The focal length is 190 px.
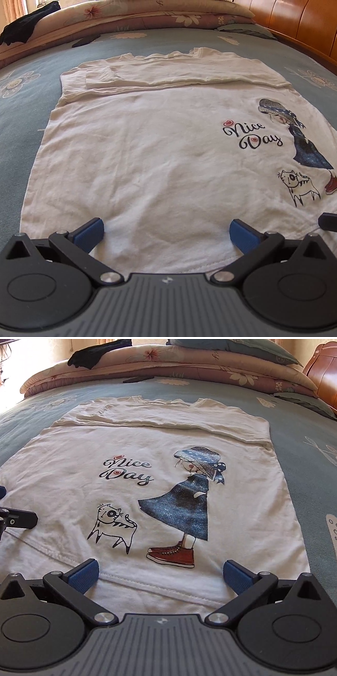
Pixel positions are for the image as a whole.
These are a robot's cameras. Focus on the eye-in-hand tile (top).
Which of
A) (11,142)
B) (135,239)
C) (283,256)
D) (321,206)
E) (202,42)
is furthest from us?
(202,42)

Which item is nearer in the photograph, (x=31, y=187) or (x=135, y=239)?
(x=135, y=239)

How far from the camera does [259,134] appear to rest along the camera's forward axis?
0.718 feet

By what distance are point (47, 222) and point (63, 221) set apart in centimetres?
1.6

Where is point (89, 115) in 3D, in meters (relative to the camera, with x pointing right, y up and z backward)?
(-0.105, 0.071, -0.237)

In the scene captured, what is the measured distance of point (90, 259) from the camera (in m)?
0.07

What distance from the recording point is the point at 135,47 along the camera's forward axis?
48.7 centimetres

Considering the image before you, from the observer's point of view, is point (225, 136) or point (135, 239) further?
point (225, 136)

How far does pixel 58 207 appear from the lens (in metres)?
0.15

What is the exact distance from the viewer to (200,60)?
385mm

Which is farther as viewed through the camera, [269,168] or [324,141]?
[324,141]

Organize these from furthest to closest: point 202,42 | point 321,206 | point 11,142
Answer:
point 202,42 > point 11,142 > point 321,206

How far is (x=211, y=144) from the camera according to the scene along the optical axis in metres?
0.21

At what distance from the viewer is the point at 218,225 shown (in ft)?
0.48

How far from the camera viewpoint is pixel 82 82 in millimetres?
303

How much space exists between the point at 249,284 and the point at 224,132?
19.1 centimetres

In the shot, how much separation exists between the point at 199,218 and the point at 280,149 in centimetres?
13.9

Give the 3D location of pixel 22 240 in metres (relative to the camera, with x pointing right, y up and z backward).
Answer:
(-0.072, -0.035, -0.069)

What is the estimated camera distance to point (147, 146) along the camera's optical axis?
20.1 centimetres

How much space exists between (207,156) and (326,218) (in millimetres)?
139

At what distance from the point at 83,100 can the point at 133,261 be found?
245 mm

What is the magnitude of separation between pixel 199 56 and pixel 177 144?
1.091ft

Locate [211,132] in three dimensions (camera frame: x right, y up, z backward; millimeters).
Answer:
(50, 42, -219)
